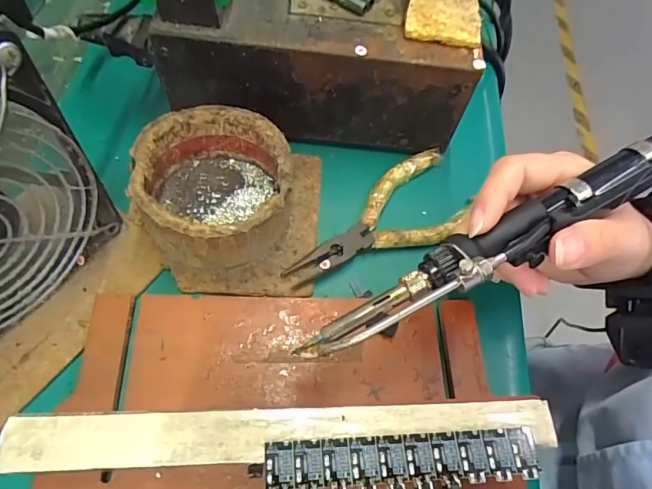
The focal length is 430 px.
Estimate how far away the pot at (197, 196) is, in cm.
23.9
